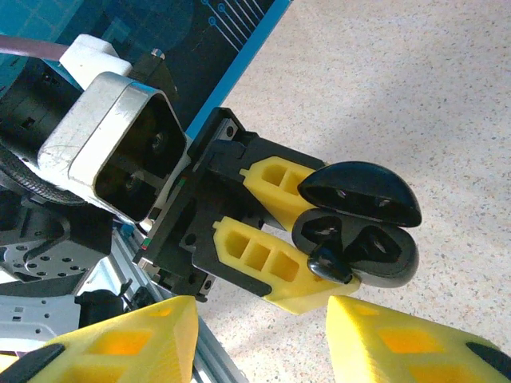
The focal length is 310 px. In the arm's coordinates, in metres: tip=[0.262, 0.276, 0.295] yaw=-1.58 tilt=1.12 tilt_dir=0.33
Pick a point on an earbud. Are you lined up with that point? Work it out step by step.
Earbud: pixel (329, 266)
Going straight down, the gripper lands at: (430, 362)
Gap right in the picture ~ 0.013 m, ignoring height (the point only appears left of the landing spot because of the viewpoint)
Gap up in the picture ~ 0.019 m
Picture right, in the arm's axes = (cos(yaw), sin(yaw)) = (cos(-1.58), sin(-1.58)) = (-0.009, -1.000)
Picture up, in the arm's axes = (-sin(yaw), cos(yaw)) = (1.000, -0.009)
Move = gap right * picture right + gap up * picture up = 0.013 * (-0.009, -1.000) + 0.019 * (1.000, -0.009) = (0.019, -0.013) m
New position = tip + move = (0.262, 0.276) + (0.019, -0.013) = (0.281, 0.263) m
Length of the move = sqrt(0.019**2 + (-0.013)**2) = 0.023 m
Lined up (within 0.02 m)? 0.023 >= 0.02, so no
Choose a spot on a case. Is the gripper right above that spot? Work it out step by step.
Case: pixel (387, 255)
Going straight down, the gripper lands at: (430, 362)
Gap right in the picture ~ 0.032 m, ignoring height (the point only appears left of the landing spot because of the viewpoint)
Gap up in the picture ~ 0.021 m
Picture right, in the arm's axes = (cos(yaw), sin(yaw)) = (cos(-1.58), sin(-1.58)) = (-0.009, -1.000)
Picture up, in the arm's axes = (-sin(yaw), cos(yaw)) = (1.000, -0.009)
Move = gap right * picture right + gap up * picture up = 0.032 * (-0.009, -1.000) + 0.021 * (1.000, -0.009) = (0.021, -0.032) m
New position = tip + move = (0.262, 0.276) + (0.021, -0.032) = (0.283, 0.244) m
Length of the move = sqrt(0.021**2 + (-0.032)**2) = 0.038 m
Lined up (within 0.02 m)? 0.038 >= 0.02, so no
